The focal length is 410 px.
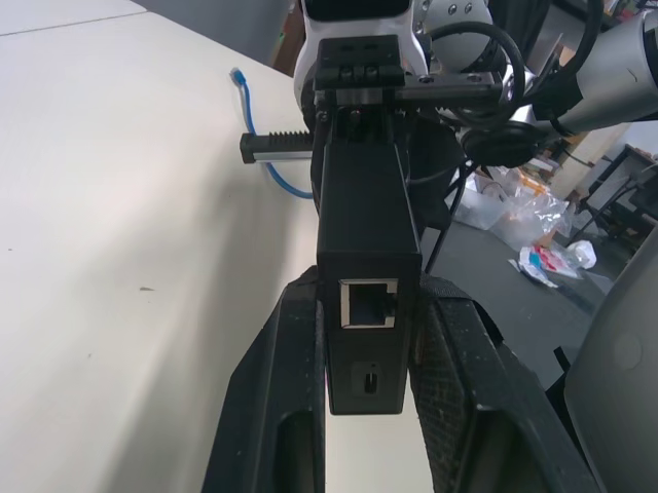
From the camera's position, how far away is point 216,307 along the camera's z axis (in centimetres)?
21.9

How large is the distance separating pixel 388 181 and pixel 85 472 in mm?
144

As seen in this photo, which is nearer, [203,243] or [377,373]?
[377,373]

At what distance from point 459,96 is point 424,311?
0.360ft

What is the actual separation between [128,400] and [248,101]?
1.178ft

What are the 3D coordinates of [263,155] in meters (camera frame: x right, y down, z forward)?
(-0.038, -0.054, 0.236)

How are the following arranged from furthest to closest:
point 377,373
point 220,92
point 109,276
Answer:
1. point 220,92
2. point 109,276
3. point 377,373

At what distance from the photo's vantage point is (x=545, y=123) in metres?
0.30

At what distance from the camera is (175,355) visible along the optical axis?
0.19 m

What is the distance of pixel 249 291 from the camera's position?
23.9 cm

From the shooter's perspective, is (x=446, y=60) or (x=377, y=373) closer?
(x=377, y=373)

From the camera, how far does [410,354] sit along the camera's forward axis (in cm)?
9.0

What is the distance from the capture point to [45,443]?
0.14m

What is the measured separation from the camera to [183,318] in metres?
0.20

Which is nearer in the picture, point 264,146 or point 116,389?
point 116,389

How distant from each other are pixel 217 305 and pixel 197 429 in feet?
0.23

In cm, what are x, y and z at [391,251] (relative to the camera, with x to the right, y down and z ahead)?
(1.2, 0.0, 7.9)

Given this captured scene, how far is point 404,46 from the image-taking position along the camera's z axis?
0.18m

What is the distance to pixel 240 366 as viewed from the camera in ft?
0.22

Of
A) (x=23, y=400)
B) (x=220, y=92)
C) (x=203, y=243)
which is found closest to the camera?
(x=23, y=400)

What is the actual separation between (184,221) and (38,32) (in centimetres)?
26.9

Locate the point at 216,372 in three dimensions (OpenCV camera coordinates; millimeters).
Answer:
(-53, 59, 191)

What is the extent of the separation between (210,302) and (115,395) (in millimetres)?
68
